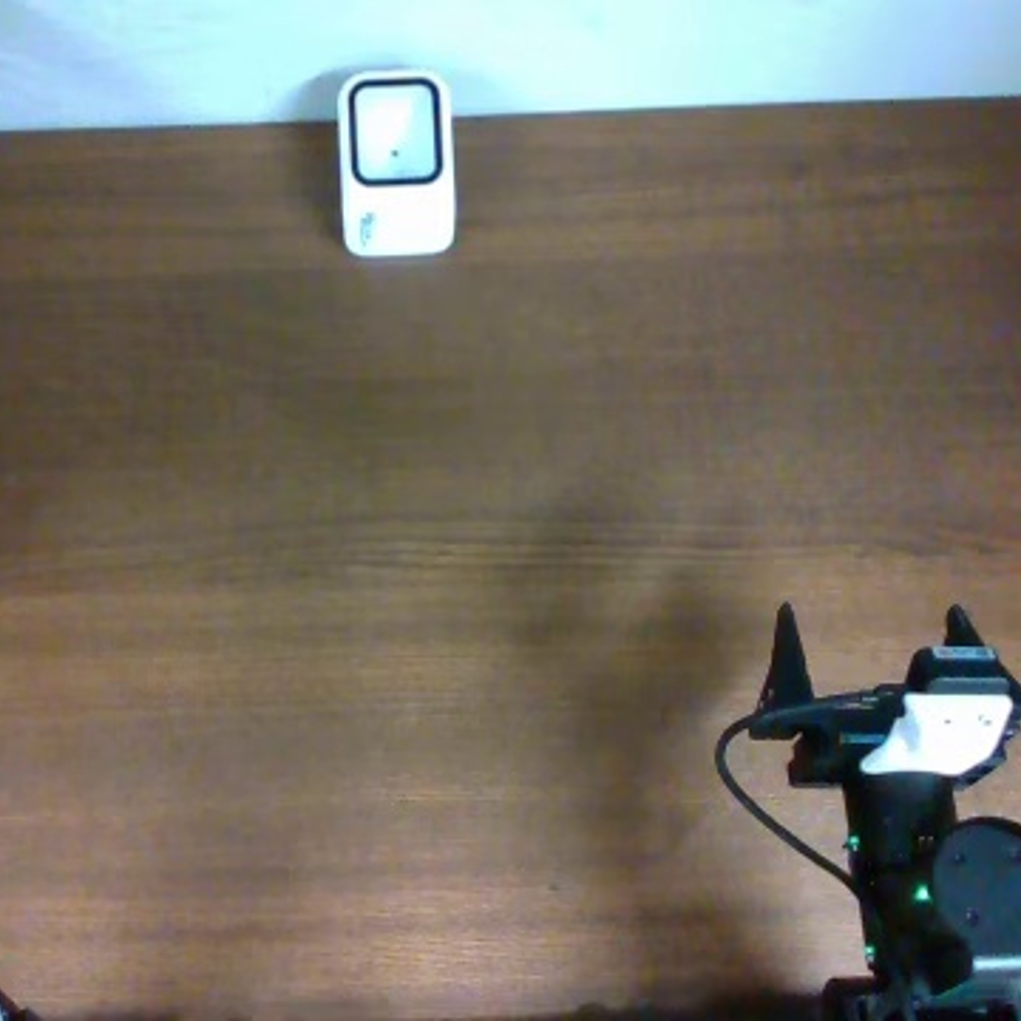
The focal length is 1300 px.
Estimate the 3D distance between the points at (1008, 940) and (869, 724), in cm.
14.2
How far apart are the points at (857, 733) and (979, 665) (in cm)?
9.0
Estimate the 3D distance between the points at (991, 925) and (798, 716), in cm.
15.2
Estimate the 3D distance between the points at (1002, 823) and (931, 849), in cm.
3.6
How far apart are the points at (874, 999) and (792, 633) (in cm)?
20.1
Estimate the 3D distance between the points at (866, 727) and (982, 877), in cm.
11.7
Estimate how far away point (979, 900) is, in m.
0.595
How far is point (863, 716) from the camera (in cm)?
70.6
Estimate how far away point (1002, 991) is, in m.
0.629
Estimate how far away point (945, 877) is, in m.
0.600
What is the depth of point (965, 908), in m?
0.593
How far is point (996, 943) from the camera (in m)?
0.586
